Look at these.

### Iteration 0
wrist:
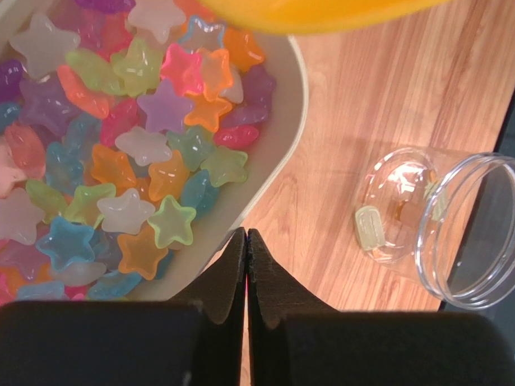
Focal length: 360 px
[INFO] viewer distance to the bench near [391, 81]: 219 mm
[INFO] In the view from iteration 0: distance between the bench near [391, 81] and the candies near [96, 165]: 174 mm

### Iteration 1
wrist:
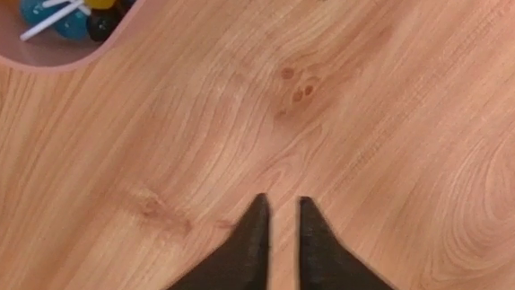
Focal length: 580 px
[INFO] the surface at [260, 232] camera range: 116 mm
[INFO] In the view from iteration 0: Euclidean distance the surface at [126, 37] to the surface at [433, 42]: 189 mm

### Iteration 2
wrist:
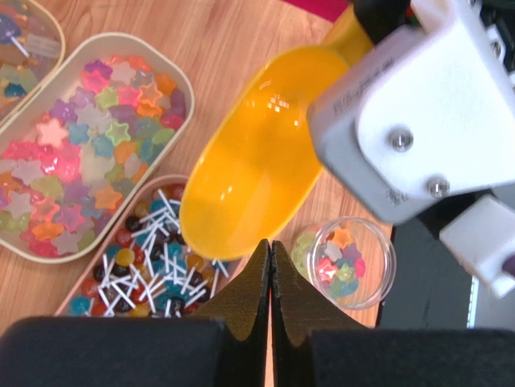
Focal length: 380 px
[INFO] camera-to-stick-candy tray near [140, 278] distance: 310 mm
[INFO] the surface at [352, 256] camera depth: 380 mm
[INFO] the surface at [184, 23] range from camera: 385 mm

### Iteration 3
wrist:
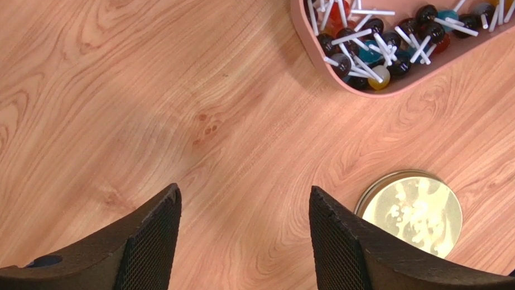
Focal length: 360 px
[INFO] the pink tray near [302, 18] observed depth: 224 mm
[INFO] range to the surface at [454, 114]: 278 mm

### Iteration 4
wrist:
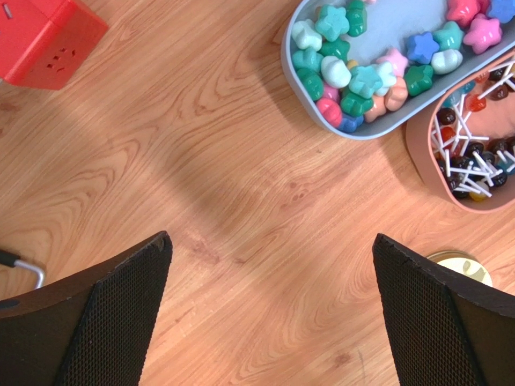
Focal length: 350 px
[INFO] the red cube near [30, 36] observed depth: 194 mm

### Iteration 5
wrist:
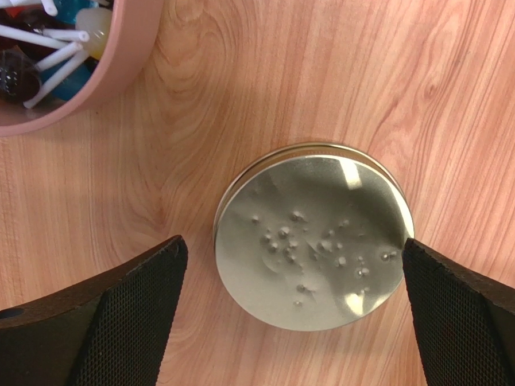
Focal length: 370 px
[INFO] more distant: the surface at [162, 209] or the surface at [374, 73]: the surface at [162, 209]
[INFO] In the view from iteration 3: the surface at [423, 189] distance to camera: 277 mm
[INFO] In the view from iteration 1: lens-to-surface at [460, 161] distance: 247 mm
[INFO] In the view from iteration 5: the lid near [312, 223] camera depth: 145 mm
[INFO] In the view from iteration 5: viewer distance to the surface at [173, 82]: 141 mm
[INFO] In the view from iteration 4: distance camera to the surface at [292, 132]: 275 mm
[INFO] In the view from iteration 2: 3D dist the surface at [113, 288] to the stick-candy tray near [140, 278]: 21 mm
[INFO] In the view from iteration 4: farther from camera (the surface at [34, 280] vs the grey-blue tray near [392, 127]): the surface at [34, 280]
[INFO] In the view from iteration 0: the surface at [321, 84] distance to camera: 198 mm
